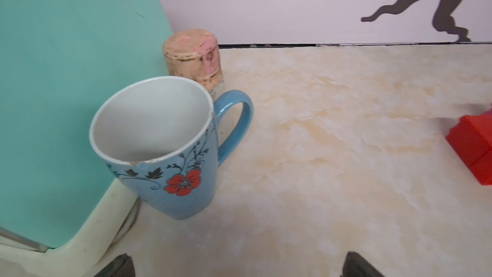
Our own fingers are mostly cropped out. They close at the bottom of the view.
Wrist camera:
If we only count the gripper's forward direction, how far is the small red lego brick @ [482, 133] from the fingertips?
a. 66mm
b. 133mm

b

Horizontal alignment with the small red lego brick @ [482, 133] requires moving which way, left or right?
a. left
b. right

b

